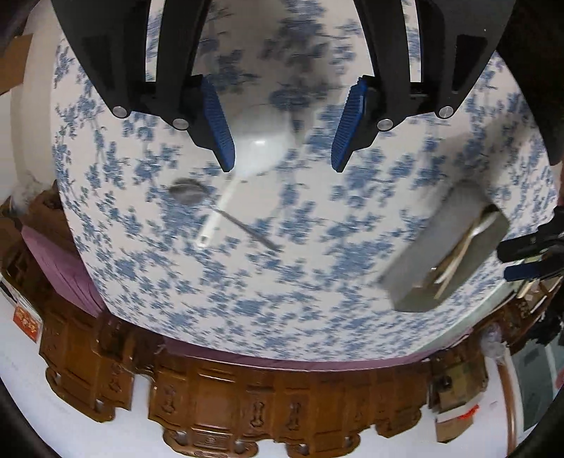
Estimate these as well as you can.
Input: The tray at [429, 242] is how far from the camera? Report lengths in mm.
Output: I'd say 230 mm.
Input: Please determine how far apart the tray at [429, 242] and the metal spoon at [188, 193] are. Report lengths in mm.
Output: Best guess: 286 mm.
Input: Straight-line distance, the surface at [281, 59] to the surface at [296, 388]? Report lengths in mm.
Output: approx 1393 mm
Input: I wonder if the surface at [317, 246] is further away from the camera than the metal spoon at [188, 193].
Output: yes
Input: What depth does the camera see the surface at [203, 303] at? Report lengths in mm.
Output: I'd say 348 mm.
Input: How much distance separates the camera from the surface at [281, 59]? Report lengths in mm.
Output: Depth: 138 mm.
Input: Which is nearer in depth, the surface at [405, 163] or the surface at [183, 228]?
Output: Looks like the surface at [405, 163].
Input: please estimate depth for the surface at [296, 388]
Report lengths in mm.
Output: Roughly 983 mm from the viewpoint.
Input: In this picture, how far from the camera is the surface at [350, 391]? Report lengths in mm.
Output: 1044 mm from the camera.
